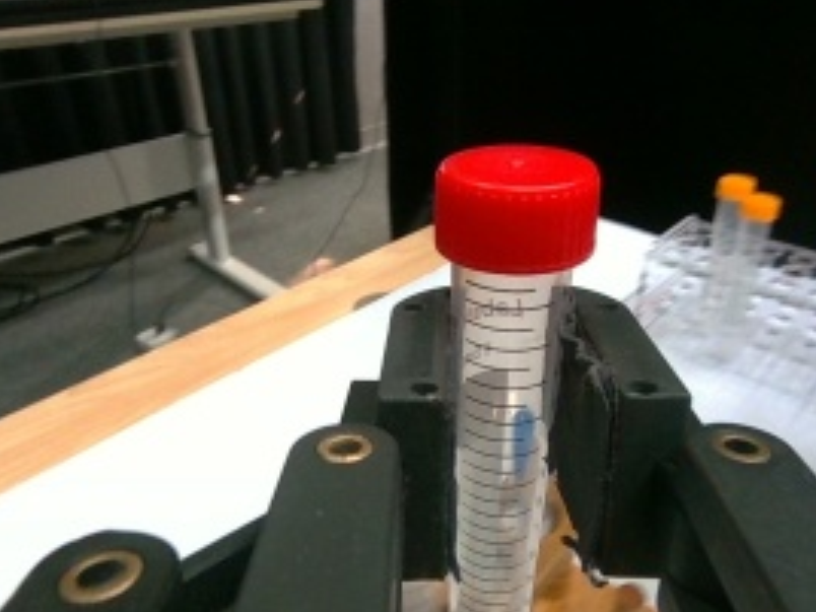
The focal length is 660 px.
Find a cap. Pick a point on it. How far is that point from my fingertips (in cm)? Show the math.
Where the fingertips would meet: at (502, 362), depth ≈ 11.2 cm
Cap: at (516, 211), depth ≈ 7.1 cm
Forward = object depth − fingertip depth = 7.1 − 11.2 = -4.1 cm
Right of the fingertips ≈ -0.2 cm
Down from the fingertips ≈ -1.9 cm
Distance = √(forward² + right² + down²) = √((-4.1)² + (-0.2)² + (-1.9)²) = 4.5 cm
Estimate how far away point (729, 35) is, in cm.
99.1
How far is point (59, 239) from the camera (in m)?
2.03
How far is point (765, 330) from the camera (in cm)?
45.3
